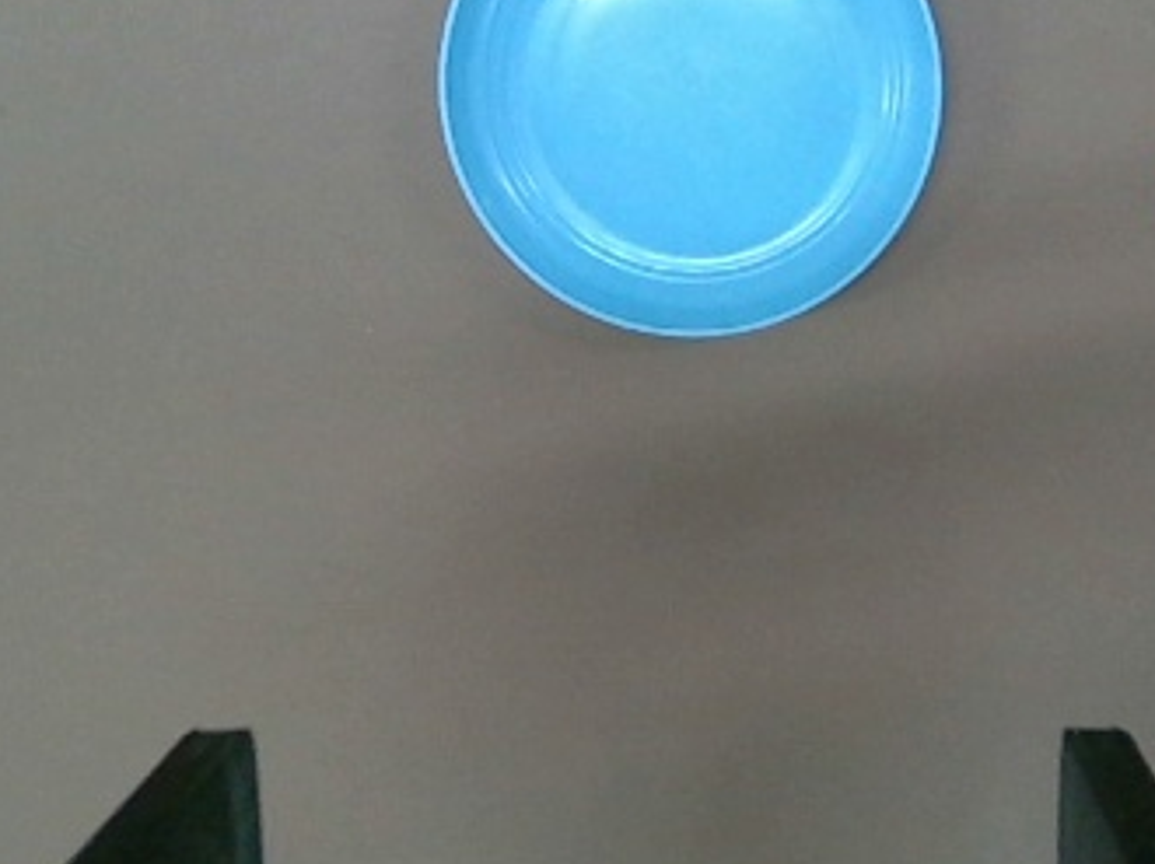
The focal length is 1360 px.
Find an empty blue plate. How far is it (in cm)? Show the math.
Location: (691, 82)
Opposite edges: (439, 85), (943, 85)
Apparent size = 943 - 439 = 504 px
Real size ≈ 19.9 cm
Depth = focal length × real size / apparent size = 1360 × 19.9 / 504 = 53.7 cm
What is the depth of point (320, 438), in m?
0.590
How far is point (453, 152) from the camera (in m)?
0.541
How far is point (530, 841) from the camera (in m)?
0.628
